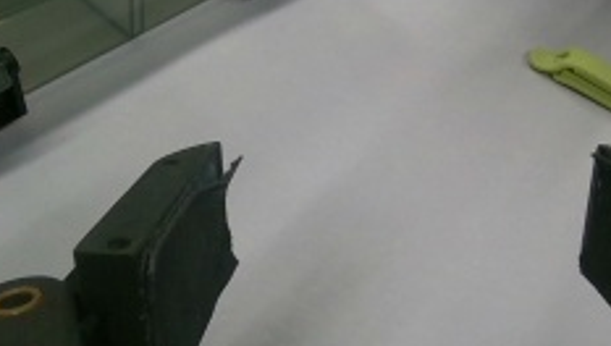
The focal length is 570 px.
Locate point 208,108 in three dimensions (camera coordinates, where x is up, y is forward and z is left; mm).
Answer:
(21, 186, 31)

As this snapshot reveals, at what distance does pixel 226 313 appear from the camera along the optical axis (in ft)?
0.489

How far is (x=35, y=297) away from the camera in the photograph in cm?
7.0

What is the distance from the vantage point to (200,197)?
0.292 ft

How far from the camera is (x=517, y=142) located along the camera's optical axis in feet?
0.680

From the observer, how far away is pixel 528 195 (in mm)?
194

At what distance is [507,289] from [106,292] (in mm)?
132

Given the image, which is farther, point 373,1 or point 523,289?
point 373,1

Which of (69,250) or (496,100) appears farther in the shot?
(496,100)

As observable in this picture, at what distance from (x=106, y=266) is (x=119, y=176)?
10.0 cm

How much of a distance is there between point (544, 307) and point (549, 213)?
37 mm

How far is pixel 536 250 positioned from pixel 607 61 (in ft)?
0.396

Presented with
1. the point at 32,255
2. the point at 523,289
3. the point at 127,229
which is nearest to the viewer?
the point at 127,229

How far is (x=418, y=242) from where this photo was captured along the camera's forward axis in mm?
173

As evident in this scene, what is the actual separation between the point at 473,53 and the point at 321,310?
0.438 feet

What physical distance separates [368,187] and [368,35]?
2.86 inches

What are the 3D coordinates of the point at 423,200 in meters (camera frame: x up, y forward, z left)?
(-0.009, 0.183, -0.039)

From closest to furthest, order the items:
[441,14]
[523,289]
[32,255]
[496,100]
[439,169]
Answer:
[32,255], [523,289], [439,169], [496,100], [441,14]

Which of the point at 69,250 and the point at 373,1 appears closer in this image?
the point at 69,250

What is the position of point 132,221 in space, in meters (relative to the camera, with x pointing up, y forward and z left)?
(-0.006, 0.077, 0.023)

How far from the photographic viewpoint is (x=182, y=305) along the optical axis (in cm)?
8.2

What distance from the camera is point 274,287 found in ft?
0.511

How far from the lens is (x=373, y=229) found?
17.3cm
